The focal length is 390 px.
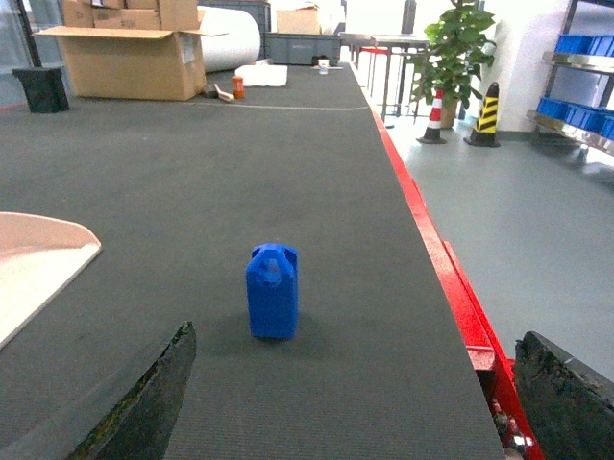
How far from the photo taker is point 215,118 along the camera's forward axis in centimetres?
127.8

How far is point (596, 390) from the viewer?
2.86 inches

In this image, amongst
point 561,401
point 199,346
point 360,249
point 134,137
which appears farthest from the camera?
point 134,137

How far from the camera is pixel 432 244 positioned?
569 millimetres

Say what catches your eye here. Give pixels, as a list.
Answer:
- metal rack (572, 130)

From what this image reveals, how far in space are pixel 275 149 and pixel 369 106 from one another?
2.214 ft

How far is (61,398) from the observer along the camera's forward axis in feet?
1.07

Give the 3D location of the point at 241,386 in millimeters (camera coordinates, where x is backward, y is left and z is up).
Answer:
(-336, 57, -138)

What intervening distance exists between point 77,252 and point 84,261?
0.03 meters

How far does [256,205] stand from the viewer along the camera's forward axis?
0.69m

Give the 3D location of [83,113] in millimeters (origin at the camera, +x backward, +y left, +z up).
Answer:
(-1327, 761, 396)

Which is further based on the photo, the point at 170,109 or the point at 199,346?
the point at 170,109

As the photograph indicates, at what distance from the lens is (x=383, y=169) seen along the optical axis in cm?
87.5

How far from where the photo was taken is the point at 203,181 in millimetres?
788

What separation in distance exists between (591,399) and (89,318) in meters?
0.45

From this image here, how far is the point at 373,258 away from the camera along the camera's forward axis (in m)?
0.53

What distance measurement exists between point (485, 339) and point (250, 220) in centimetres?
39.1

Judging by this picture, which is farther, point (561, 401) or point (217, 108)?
point (217, 108)
